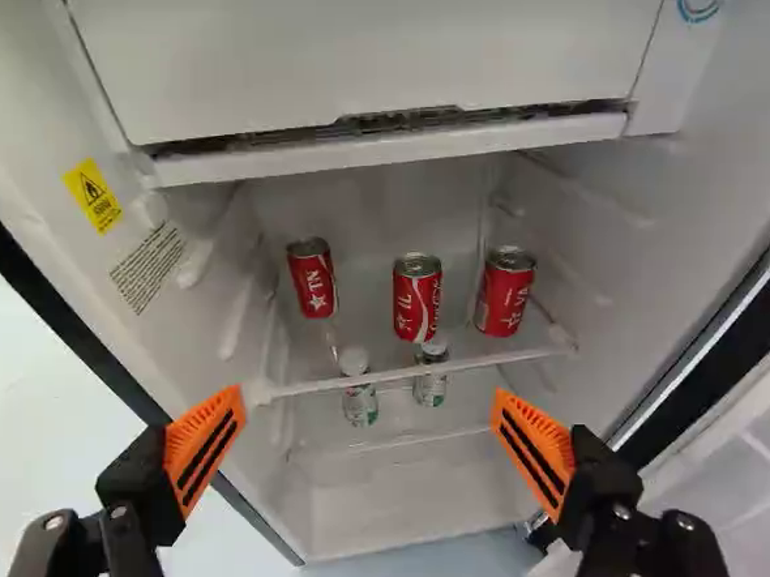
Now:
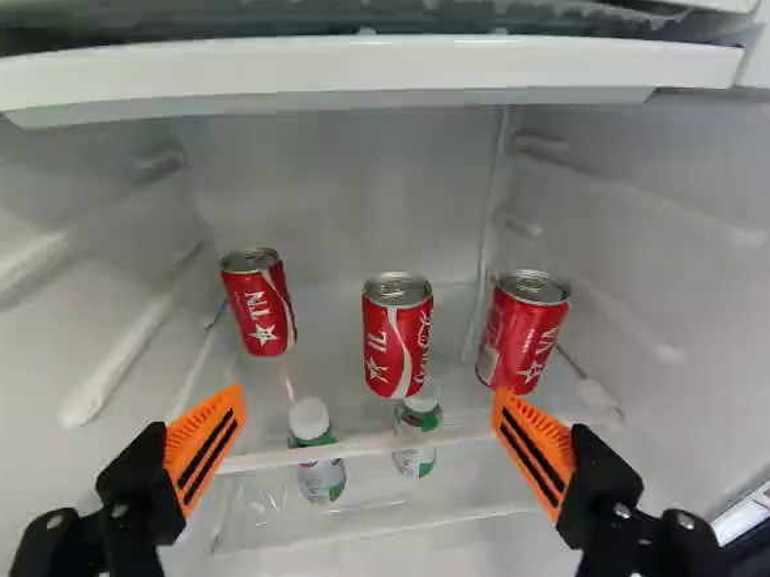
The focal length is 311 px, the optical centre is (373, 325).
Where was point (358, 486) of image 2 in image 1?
[388, 413]
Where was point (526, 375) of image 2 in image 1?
[509, 321]
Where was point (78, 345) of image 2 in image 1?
[221, 309]
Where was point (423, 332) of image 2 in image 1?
[436, 293]
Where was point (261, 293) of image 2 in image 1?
[317, 271]
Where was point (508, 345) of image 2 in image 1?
[494, 301]
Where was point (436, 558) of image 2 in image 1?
[447, 474]
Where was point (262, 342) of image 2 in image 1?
[317, 307]
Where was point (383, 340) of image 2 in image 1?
[408, 300]
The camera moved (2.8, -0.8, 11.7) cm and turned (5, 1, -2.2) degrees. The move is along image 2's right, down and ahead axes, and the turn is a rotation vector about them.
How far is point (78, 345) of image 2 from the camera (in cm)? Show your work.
In image 1: (221, 309)
Lens distortion: small
Without the rotation = (221, 309) rotated by (-5, -1, 2.2) degrees = (215, 330)
Parallax in x = 215 - 78 = 137 px
Pixels from centre = 215 - 373 = -158 px
Depth = (focal length · move right - pixels from centre · move ahead) / parallax = (311 · 2.8 - (-158) · 11.7) / 137 = (870.8 - (-1848.6)) / 137 = 2719.4 / 137 = 19.8 cm
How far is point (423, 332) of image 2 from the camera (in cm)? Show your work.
In image 1: (436, 293)
Lens distortion: small
Without the rotation = (436, 293) rotated by (-5, -1, 2.2) degrees = (431, 323)
Parallax in y = 323 - 332 = -9 px, too small to triangulate
Depth by eye ≈ 24.8 cm
